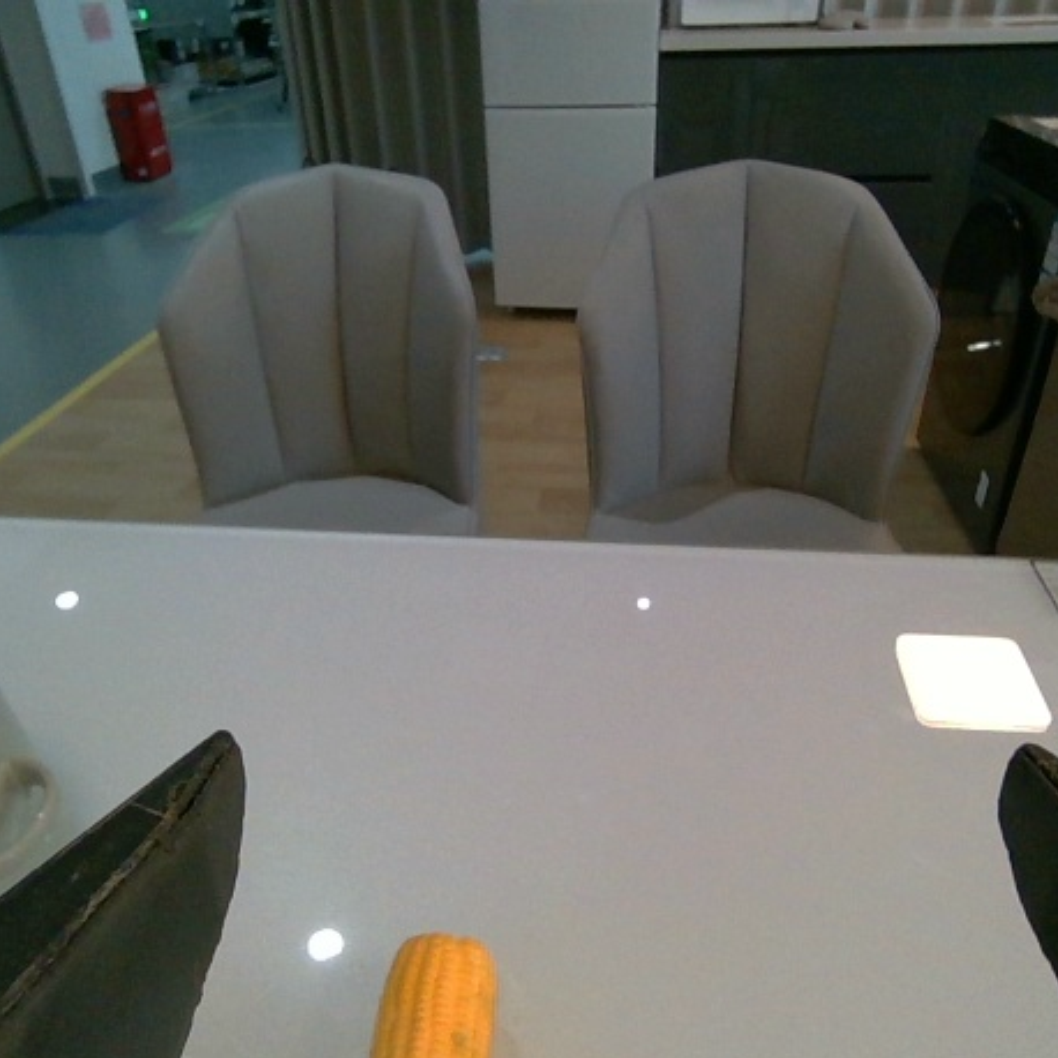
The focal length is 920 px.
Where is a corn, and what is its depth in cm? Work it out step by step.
Position in the image: (435, 1022)
Endpoints: (378, 1018), (491, 1029)
Size in pixels = √((491 - 378)² + (1029 - 1018)²) = 114 px
Real size ≈ 4.8 cm
Distance = focal length · real size / size in pixels = 920 · 4.8 / 114 = 38.7 cm
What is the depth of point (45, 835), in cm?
40.2
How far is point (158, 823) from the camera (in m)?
0.082
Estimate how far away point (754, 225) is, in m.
1.132
